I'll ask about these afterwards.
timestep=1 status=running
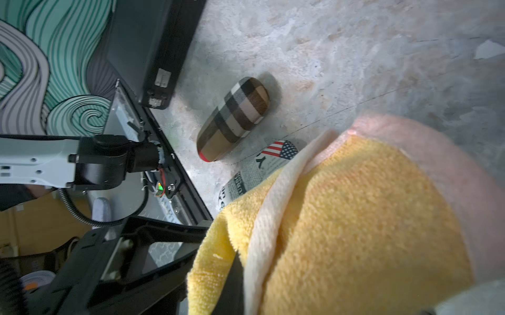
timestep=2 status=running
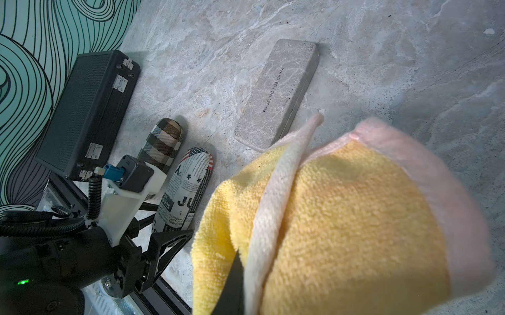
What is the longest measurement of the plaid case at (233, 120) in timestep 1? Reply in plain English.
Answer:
From one end to the other, the plaid case at (233, 120) in timestep 1 is roughly 155 millimeters.
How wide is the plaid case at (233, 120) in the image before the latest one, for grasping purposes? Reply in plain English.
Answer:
The true width of the plaid case at (233, 120) in the image before the latest one is 61 millimeters.
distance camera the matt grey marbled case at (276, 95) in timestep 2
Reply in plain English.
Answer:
Relative to the camera, the matt grey marbled case at (276, 95) in timestep 2 sits at a depth of 255 millimeters.
